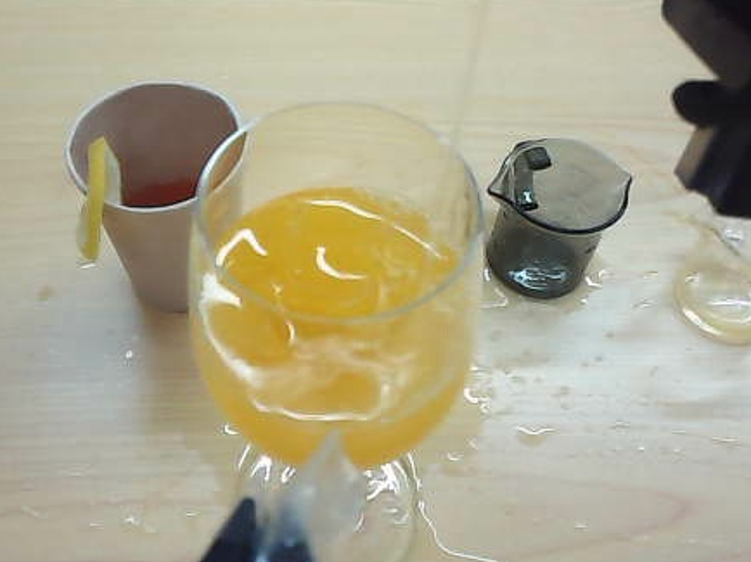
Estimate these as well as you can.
The cup at (161, 128) appears at a camera distance of 366 mm.
For the fingers to line up with the cup at (161, 128), the hand should shift 76 mm left.
Straight-line range from the fingertips to the yellow slice: 231 mm.
